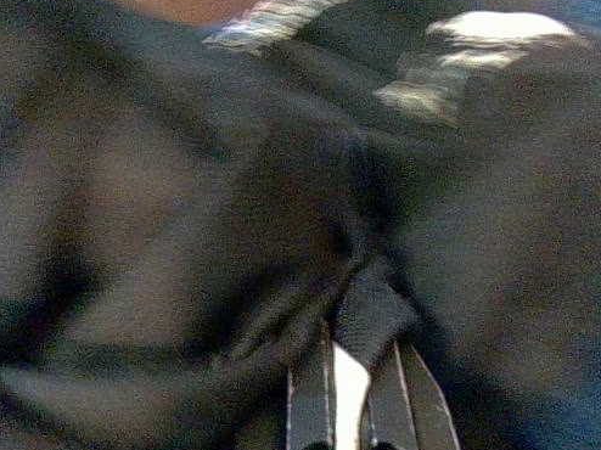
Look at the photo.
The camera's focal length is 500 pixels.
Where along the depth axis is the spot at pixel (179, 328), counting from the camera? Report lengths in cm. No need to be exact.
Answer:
Approx. 8 cm
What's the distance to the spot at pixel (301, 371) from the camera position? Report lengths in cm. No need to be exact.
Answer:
Approx. 8 cm
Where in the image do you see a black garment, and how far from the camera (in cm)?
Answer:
(145, 223), 8 cm
